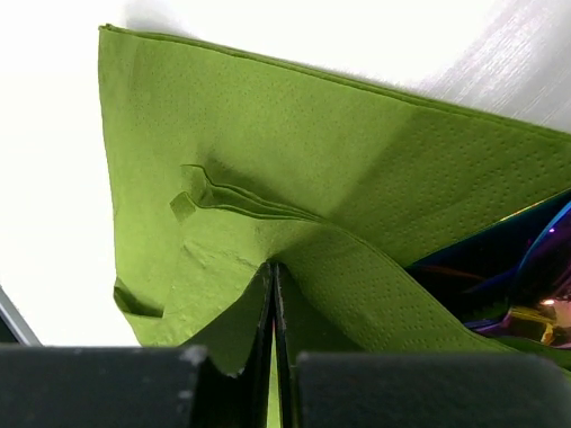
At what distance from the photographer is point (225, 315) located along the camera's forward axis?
0.318 feet

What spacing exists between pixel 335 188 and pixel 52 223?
17.3 centimetres

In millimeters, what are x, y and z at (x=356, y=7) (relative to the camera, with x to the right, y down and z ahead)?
(18, -51, 110)

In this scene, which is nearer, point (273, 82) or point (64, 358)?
point (64, 358)

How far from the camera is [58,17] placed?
0.579 ft

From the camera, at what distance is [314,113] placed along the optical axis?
123mm

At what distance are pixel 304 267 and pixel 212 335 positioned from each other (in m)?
0.055

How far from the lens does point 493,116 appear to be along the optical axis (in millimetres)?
100

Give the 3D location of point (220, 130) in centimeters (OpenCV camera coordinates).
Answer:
(-2.1, -2.7, 14.4)

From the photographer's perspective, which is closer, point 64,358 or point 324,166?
point 64,358

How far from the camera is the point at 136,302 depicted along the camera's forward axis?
19.9 cm

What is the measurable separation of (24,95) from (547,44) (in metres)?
0.215

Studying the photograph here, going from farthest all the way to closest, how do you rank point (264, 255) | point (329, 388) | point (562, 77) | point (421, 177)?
1. point (264, 255)
2. point (421, 177)
3. point (562, 77)
4. point (329, 388)

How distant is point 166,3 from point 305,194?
78mm

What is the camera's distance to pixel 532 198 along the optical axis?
9.8 cm

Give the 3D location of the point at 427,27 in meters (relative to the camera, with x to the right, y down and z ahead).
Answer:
(0.033, -0.043, 0.103)

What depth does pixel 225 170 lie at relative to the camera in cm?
14.8

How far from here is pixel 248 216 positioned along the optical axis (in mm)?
138

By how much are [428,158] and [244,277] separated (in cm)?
7.7

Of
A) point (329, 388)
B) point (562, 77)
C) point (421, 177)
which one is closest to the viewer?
point (329, 388)

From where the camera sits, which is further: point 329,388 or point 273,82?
point 273,82

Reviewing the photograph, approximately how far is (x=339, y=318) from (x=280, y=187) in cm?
4.3

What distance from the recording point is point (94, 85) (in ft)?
0.578
